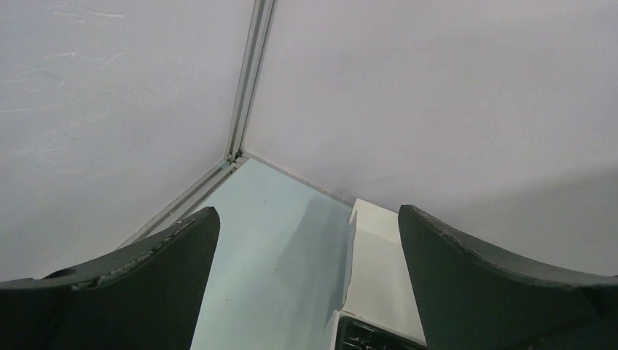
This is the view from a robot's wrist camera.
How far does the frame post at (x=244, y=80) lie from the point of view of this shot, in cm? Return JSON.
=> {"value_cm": 66.4}
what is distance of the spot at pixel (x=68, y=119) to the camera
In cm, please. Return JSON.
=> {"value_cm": 32.9}
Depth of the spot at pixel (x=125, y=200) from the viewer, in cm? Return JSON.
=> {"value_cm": 48.1}
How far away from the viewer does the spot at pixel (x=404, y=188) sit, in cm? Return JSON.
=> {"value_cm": 69.1}
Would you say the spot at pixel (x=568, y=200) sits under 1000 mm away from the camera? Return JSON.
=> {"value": true}
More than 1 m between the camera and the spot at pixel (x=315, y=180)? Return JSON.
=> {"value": false}
